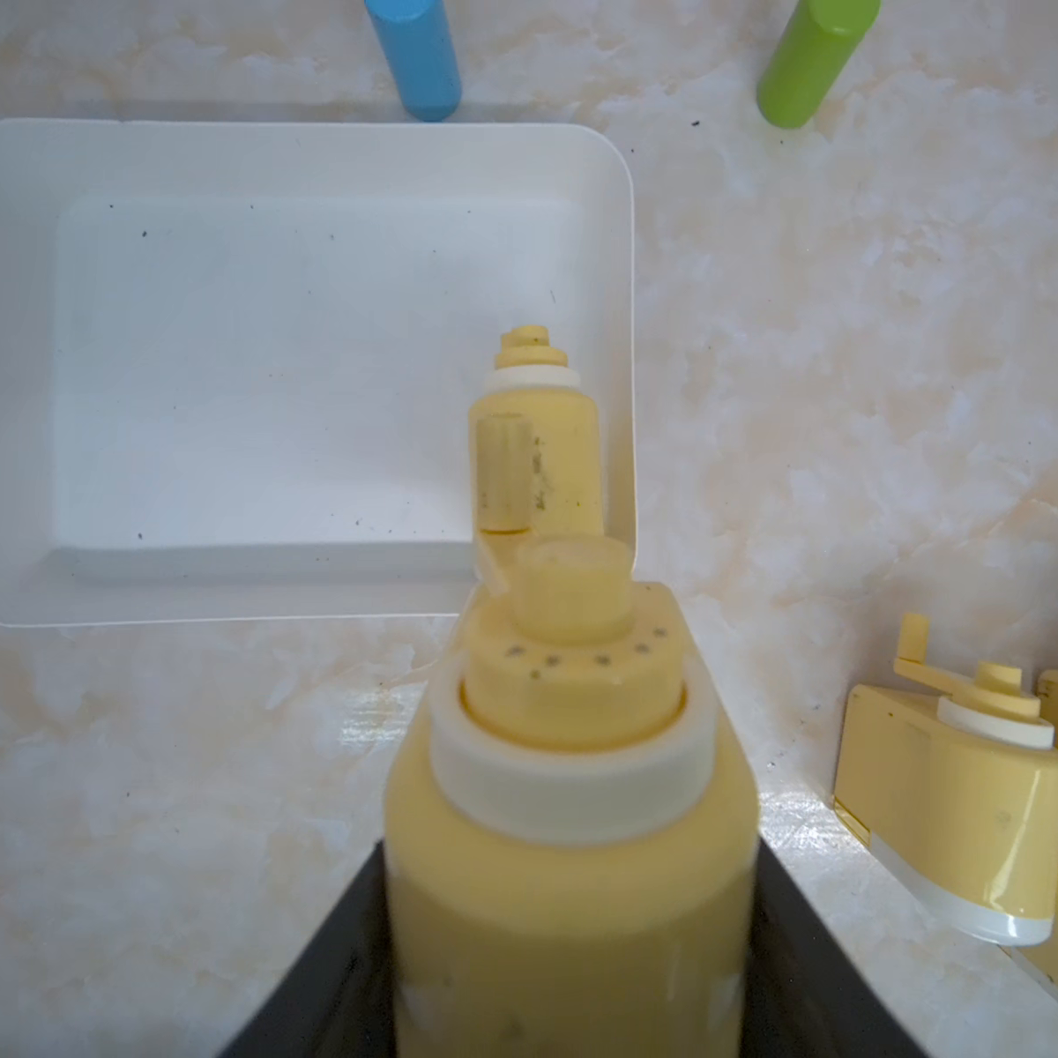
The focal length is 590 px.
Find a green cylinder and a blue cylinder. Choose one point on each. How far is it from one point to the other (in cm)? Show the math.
Green cylinder: pixel (797, 75), depth ≈ 25.4 cm
Blue cylinder: pixel (415, 38), depth ≈ 23.4 cm
Difference across the image ≈ 15.8 cm
Depth difference = 25.4 − 23.4 = 2.0 cm
Total distance = √(difference across the image² + depth difference²) = √(15.8² + 2.0²) = 15.9 cm
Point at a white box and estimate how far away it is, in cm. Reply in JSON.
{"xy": [233, 302], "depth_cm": 27.2}
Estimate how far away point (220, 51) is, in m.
0.276
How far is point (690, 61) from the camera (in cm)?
28.3
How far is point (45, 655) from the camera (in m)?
0.269
